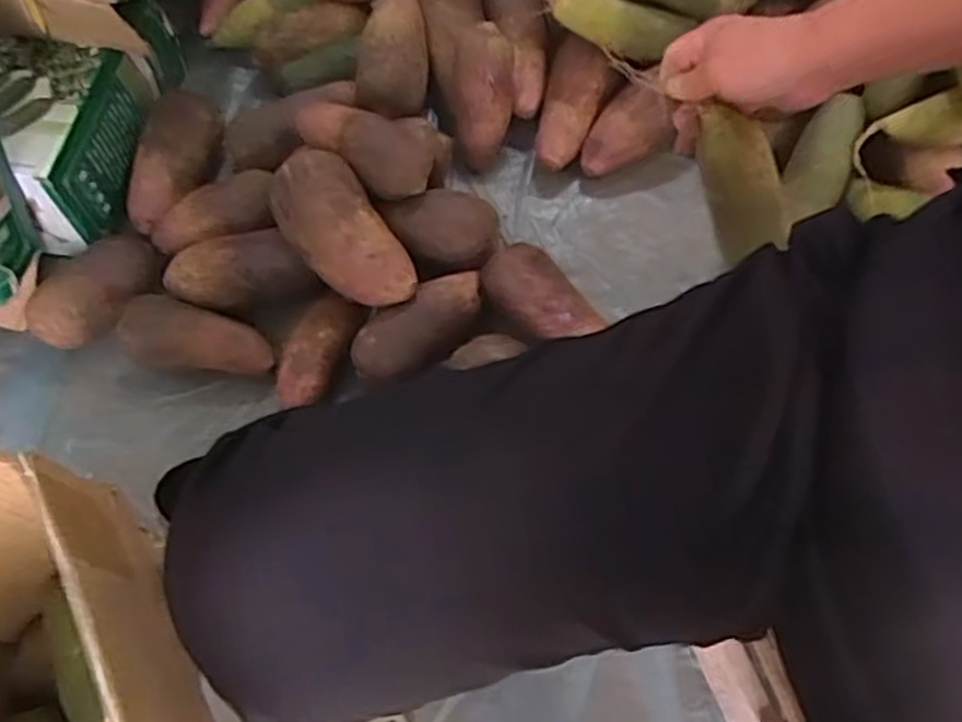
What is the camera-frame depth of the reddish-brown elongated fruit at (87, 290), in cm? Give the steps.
Edge pixels: (38, 338), (147, 241)
True size across the view: about 14.4 cm
Size in the image = sqrt((147 - 38)^2 + (338 - 241)^2) = 146 px
Focal length: about 790 px
Distance = focal length * true size / size in the image = 790 * 14.4 / 146 = 77.9 cm
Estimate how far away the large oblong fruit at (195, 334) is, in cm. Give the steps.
Edge pixels: (121, 316), (269, 371)
True size across the view: about 15.1 cm
Size in the image = sqrt((269 - 121)^2 + (371 - 316)^2) = 158 px
Distance = focal length * true size / size in the image = 790 * 15.1 / 158 = 75.5 cm
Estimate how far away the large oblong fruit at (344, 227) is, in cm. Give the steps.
Edge pixels: (293, 152), (395, 304)
True size across the view: about 16.6 cm
Size in the image = sqrt((395 - 293)^2 + (304 - 152)^2) = 183 px
Distance = focal length * true size / size in the image = 790 * 16.6 / 183 = 71.7 cm
